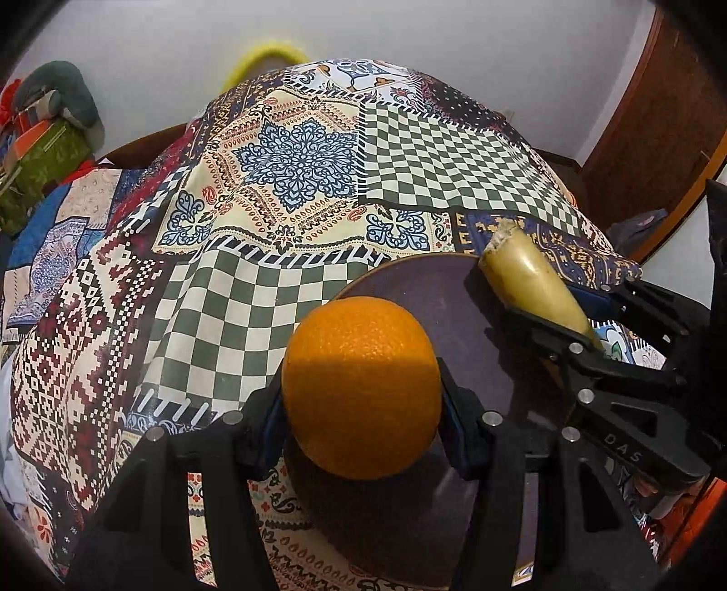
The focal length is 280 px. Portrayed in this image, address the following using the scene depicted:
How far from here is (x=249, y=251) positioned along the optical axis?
173 mm

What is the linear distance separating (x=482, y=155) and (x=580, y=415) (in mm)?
313

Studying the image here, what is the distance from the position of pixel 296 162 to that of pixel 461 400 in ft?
0.782

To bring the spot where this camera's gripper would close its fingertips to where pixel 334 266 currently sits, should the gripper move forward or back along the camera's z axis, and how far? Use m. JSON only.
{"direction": "forward", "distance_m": 0.049}

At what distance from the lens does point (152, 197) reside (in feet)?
0.763

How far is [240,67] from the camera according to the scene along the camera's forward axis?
0.776 metres

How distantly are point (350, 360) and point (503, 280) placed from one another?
0.104 m

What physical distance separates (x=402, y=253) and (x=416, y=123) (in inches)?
8.41

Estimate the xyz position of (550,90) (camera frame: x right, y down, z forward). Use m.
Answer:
(1.080, -1.175, 1.015)

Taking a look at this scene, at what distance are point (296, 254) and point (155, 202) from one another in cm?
13.0

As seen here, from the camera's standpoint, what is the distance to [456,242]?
209mm

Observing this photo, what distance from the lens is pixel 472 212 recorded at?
0.224 metres

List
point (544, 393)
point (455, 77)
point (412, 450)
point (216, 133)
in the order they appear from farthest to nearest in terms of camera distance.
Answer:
point (455, 77) > point (216, 133) > point (544, 393) > point (412, 450)

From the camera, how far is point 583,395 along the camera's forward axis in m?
0.078

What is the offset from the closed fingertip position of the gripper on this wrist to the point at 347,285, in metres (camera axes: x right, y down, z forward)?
(-0.009, -0.039, 0.024)

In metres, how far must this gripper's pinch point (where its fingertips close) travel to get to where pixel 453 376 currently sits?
0.050

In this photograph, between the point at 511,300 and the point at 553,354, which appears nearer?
the point at 553,354

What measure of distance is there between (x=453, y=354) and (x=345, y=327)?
0.287ft

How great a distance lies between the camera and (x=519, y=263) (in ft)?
0.429

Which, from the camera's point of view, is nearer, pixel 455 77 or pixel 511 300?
pixel 511 300

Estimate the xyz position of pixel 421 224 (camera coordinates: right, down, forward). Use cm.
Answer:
(4.6, -5.5, 21.5)

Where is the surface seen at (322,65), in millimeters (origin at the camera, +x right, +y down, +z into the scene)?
(-60, -326, 298)

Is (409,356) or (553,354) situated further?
(553,354)

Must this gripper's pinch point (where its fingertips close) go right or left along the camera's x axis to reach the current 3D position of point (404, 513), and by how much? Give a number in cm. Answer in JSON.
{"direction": "right", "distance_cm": 1.9}

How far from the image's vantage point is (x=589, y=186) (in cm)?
142.5

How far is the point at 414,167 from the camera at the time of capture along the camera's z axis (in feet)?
0.829

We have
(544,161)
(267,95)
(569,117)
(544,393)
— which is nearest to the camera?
(544,393)
